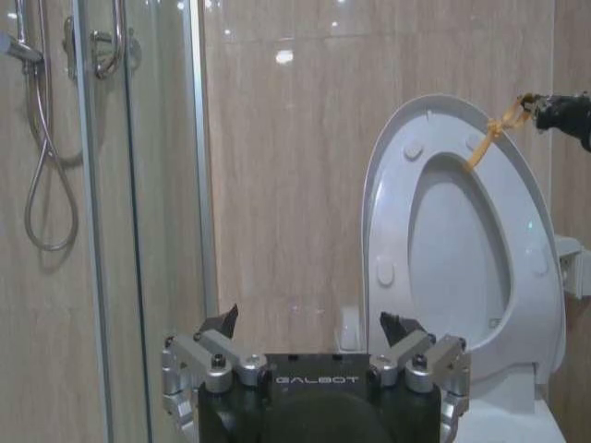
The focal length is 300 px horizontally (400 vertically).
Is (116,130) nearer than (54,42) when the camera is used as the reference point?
Yes

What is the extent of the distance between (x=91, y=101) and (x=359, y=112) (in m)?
0.684

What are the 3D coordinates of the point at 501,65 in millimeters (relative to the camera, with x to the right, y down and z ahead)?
(616, -361, 894)

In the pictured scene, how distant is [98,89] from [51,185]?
0.630 meters

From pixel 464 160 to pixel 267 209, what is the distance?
564 mm

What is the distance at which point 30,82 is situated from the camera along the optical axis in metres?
0.937

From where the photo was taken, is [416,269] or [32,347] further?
[32,347]

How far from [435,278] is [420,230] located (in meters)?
0.086

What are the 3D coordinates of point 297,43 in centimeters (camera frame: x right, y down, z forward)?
(-0.2, -40.6, 89.4)

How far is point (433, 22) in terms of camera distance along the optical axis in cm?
88.1

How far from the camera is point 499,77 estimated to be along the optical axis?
89.8 cm

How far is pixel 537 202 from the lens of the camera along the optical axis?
0.611m

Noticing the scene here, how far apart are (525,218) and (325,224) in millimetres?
517

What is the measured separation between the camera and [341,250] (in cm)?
95.9

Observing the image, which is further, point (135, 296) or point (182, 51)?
point (182, 51)

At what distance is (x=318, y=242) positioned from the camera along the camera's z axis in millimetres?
958

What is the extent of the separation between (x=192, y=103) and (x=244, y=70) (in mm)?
181

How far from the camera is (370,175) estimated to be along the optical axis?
0.658 meters

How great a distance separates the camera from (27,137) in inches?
38.73

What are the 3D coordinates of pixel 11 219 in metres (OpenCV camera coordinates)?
(-0.961, -0.012, 0.995)

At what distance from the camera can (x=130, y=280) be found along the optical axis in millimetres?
611
